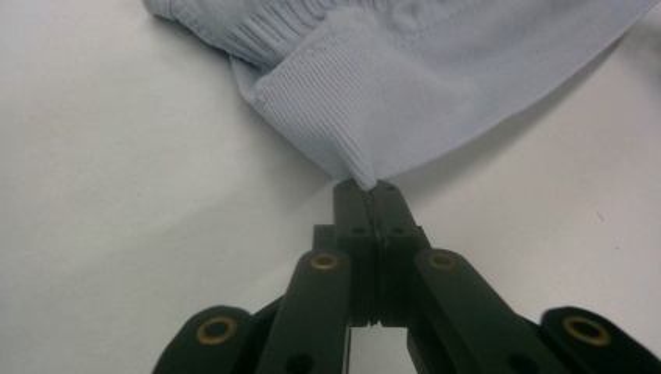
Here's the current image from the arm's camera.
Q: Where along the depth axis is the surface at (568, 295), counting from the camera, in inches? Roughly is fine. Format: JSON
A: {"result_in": 6}
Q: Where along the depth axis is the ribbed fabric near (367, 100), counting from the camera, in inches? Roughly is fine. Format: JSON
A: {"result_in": 5}
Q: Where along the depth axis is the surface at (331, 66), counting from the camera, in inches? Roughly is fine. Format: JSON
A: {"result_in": 5}
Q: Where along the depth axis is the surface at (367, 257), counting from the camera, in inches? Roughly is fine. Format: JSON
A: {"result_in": 3}
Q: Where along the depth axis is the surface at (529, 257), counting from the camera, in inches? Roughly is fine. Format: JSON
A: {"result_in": 6}
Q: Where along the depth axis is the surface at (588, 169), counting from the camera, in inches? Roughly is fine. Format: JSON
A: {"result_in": 8}
